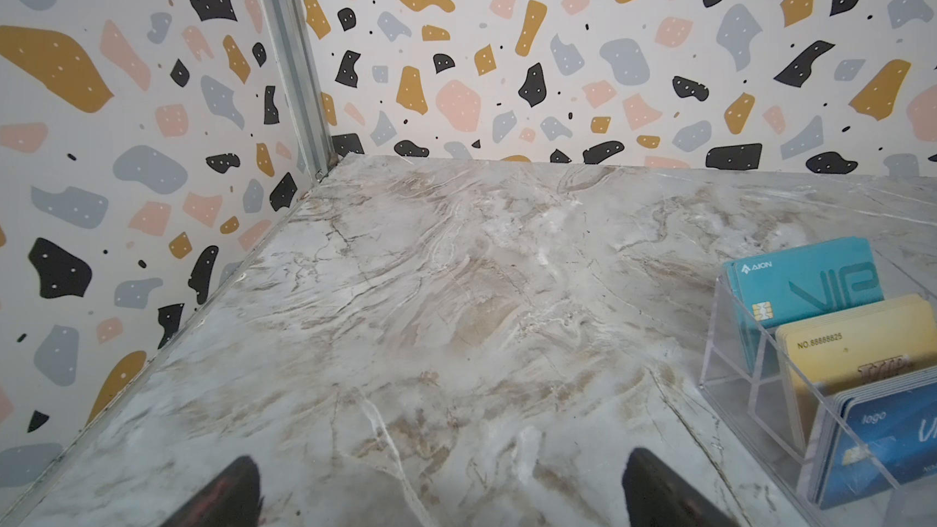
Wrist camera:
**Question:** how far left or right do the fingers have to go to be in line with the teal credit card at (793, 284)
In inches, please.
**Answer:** right by 7.5

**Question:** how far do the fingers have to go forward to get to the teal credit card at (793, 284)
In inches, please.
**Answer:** 4.3

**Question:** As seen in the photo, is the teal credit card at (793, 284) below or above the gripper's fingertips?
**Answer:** above

